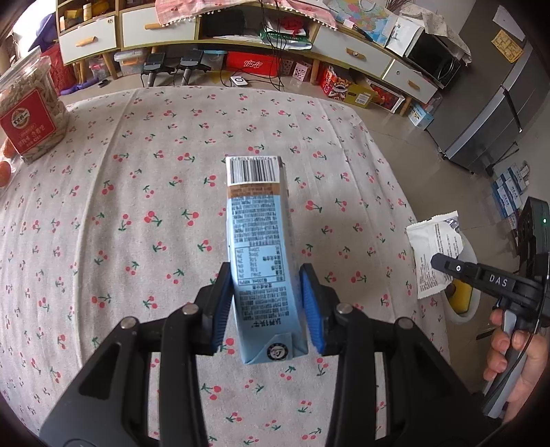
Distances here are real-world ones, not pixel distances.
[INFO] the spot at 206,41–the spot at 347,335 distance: 1087mm
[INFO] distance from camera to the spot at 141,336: 62mm
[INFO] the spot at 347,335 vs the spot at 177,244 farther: the spot at 177,244
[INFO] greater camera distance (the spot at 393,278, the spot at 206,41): the spot at 206,41
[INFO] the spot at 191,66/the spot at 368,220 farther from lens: the spot at 191,66
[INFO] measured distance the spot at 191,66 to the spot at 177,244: 907mm
